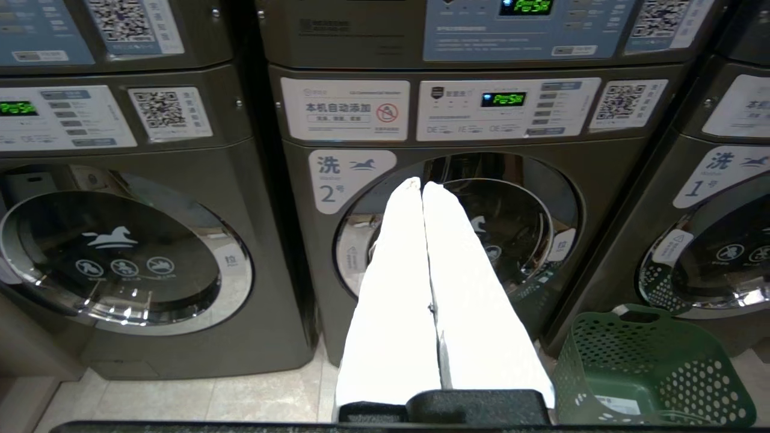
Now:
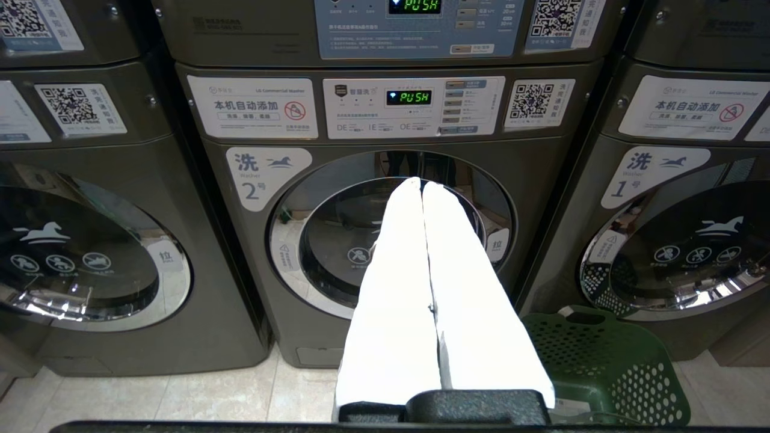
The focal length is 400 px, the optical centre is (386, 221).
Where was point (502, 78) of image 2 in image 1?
[597, 79]
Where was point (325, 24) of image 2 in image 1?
[434, 26]
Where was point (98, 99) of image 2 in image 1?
[189, 102]
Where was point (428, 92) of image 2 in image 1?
[523, 94]
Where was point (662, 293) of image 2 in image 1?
[720, 291]
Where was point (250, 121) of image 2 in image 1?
[340, 123]
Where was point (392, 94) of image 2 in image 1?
[487, 95]
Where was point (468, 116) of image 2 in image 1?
[558, 117]
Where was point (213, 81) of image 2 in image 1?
[308, 83]
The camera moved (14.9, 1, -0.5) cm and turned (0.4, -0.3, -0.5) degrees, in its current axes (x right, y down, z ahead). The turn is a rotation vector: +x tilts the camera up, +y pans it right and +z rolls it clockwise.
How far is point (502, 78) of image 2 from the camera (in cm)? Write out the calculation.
In image 1: (597, 79)
Lens distortion: small
Corrected for the turn = (597, 79) rotated by (-0.4, 0.3, 0.5) degrees = (600, 84)
Parallax in x = 600 - 502 = 98 px
Pixels from centre = 600 - 386 = 214 px
Depth = (focal length * move right - pixels from centre * move ahead) / parallax = (400 * 14.9 - 214 * (-0.5)) / 98 = (5960 - (-107)) / 98 = 6067 / 98 = 61.9 cm
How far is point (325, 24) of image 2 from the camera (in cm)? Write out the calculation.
In image 1: (434, 26)
Lens distortion: small
Corrected for the turn = (434, 26) rotated by (-0.4, 0.3, 0.5) degrees = (438, 30)
Parallax in x = 438 - 325 = 113 px
Pixels from centre = 438 - 386 = 52 px
Depth = (focal length * move right - pixels from centre * move ahead) / parallax = (400 * 14.9 - 52 * (-0.5)) / 113 = (5960 - (-26)) / 113 = 5986 / 113 = 53.0 cm
